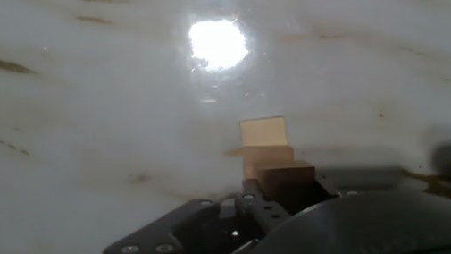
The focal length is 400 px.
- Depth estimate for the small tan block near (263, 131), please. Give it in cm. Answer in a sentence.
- The small tan block near (263, 131) has a depth from the camera of 29.4 cm.
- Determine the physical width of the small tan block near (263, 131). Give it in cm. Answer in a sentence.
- The real-world width of the small tan block near (263, 131) is close to 1.9 cm.
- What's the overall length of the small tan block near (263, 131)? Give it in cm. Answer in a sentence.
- The estimated length of the small tan block near (263, 131) is 3.2 cm.
